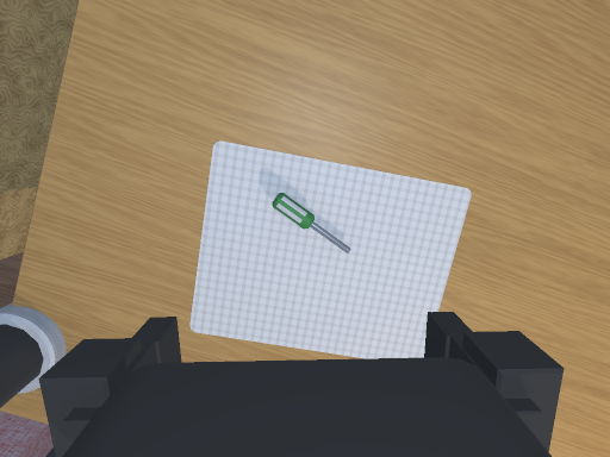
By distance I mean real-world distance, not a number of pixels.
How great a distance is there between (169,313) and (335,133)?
0.250 meters

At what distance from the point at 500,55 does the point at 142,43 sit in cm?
32.7

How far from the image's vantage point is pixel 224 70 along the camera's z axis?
1.018 ft

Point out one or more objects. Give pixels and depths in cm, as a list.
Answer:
- screwdriver (303, 218): 32.1 cm

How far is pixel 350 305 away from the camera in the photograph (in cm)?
36.0

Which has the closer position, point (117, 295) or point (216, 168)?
point (216, 168)

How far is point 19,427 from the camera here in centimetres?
105.6

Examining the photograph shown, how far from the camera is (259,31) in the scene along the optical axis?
0.304 m

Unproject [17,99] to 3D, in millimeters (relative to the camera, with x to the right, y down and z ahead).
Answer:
(-484, -217, 571)

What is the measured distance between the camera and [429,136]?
32.7 cm

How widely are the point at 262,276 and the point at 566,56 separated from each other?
0.357 m

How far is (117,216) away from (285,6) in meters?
0.251

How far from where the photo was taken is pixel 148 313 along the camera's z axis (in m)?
0.356

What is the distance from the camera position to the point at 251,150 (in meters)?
0.325

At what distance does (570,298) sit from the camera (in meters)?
0.365

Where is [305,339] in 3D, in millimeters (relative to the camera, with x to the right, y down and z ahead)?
(1, 120, 367)
